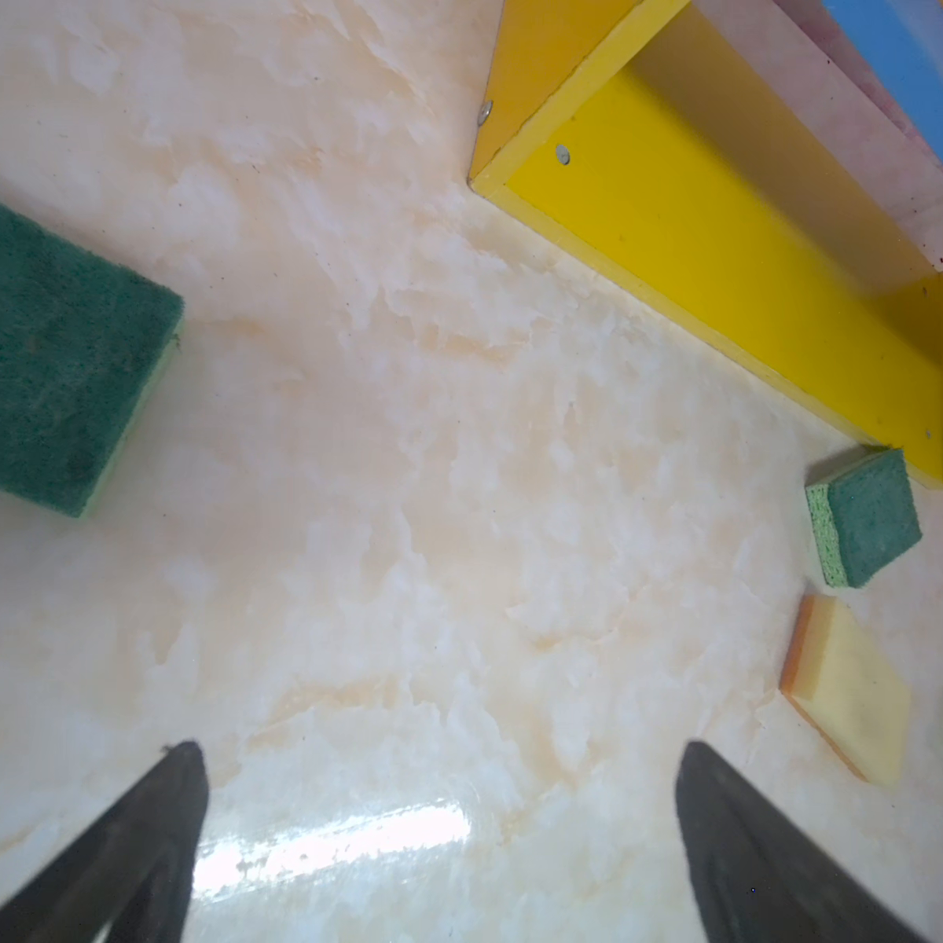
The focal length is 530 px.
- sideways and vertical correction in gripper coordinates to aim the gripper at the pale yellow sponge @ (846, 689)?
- right 26.3 cm; down 17.8 cm
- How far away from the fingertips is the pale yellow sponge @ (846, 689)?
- 36.3 cm
